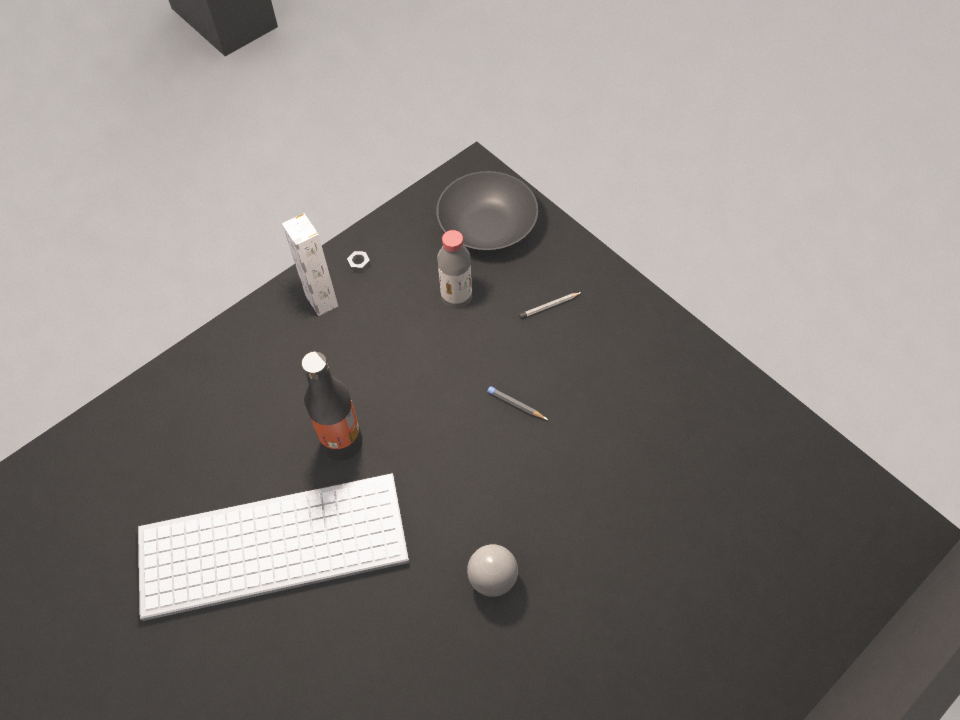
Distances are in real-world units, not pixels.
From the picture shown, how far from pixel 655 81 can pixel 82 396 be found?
202.4cm

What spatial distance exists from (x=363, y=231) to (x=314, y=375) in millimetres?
465

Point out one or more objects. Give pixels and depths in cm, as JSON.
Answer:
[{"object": "box", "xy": [310, 263], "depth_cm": 129.6}, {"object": "pencil", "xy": [515, 402], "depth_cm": 130.9}]

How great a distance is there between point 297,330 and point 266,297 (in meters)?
0.086

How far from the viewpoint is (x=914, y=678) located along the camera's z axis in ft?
2.432

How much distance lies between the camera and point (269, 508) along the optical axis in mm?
1223

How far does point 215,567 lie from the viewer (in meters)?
1.185

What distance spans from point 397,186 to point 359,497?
1.653 meters

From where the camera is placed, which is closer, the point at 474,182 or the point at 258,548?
the point at 258,548

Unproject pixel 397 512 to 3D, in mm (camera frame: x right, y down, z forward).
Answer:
(-114, 211, 1220)

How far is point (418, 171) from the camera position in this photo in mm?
2744

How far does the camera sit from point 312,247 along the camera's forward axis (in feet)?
4.171

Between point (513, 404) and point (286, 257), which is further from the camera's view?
point (286, 257)

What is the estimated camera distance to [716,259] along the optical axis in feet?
8.368

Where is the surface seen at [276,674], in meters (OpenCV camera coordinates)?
(-0.260, 0.403, 1.126)

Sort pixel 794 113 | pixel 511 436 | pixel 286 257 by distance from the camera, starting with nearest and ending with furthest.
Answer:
pixel 511 436
pixel 286 257
pixel 794 113

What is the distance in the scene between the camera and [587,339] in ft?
4.510

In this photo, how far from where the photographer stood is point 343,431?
3.955 ft
